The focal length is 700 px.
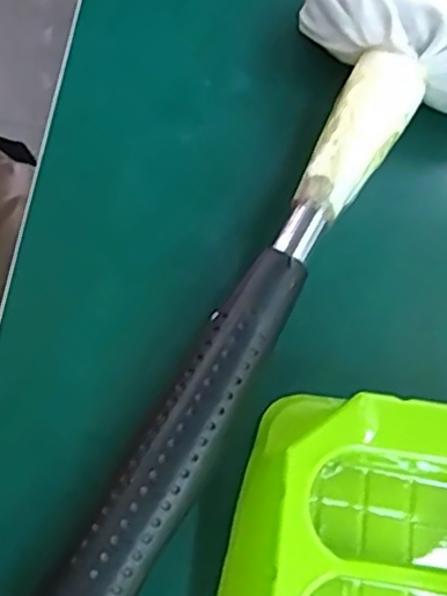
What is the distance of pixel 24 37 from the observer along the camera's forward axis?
4.038 feet

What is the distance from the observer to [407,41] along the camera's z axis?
23.8 cm

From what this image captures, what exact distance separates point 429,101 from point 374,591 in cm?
16.4

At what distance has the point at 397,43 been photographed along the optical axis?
0.238 metres

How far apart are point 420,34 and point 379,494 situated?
0.149 meters

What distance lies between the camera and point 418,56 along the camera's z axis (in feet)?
0.783

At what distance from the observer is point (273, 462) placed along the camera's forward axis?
0.194 meters

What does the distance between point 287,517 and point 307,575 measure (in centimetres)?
1.4

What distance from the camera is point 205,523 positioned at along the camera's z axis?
0.210 meters

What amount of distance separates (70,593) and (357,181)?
14.7cm

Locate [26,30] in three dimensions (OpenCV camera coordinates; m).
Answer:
(-0.359, -0.486, 1.235)

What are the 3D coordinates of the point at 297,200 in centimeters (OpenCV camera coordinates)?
(2.3, -3.1, 22.5)

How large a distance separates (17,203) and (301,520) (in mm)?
297

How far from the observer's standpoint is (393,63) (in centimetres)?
23.8

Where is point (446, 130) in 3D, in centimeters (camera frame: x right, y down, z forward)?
(8.3, -6.3, 26.8)

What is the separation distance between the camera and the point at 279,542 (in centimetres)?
17.9

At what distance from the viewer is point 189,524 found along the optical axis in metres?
0.210
